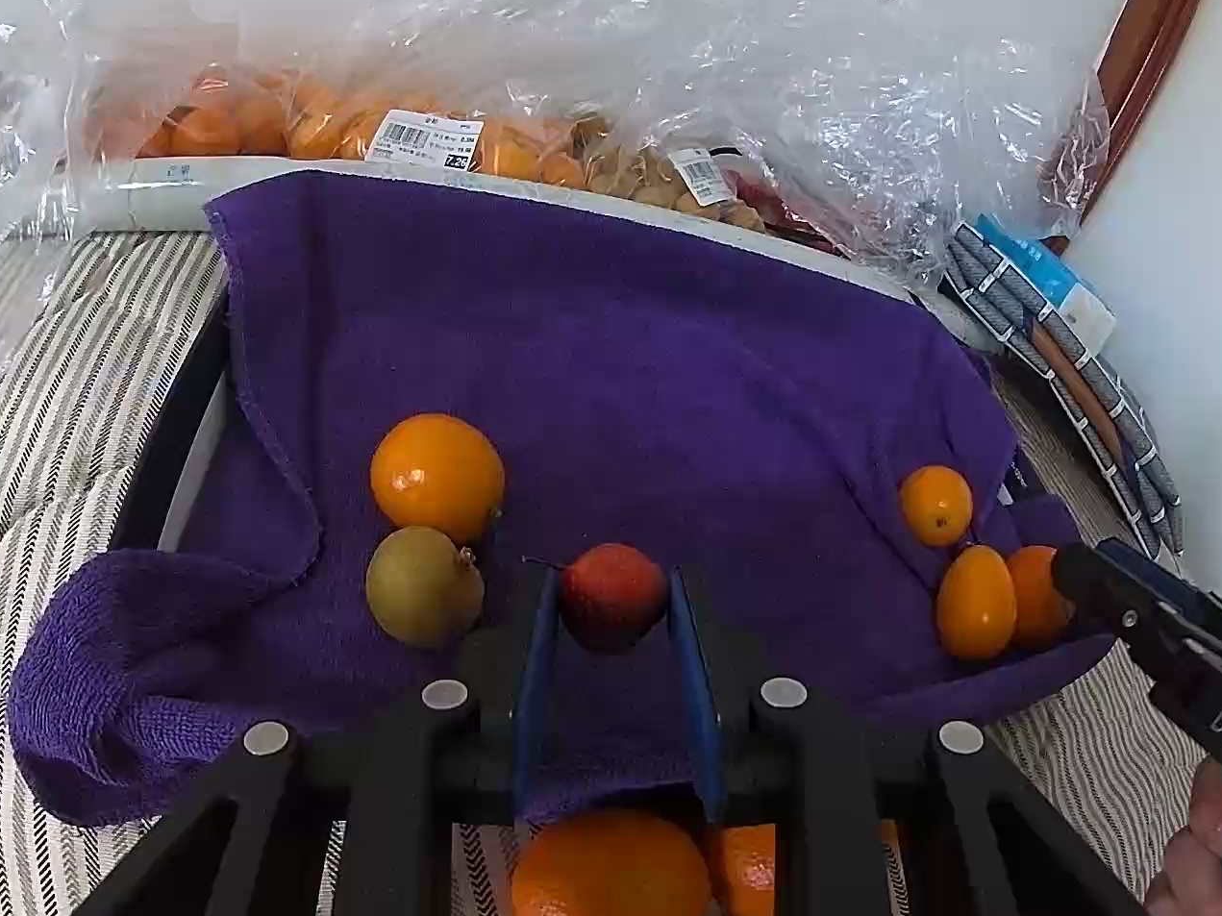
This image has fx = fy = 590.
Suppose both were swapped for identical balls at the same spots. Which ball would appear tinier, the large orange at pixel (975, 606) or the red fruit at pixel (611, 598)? the large orange
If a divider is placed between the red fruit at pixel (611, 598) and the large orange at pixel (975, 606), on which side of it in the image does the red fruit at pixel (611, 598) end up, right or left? left
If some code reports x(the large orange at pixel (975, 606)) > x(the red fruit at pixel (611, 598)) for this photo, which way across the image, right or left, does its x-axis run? right
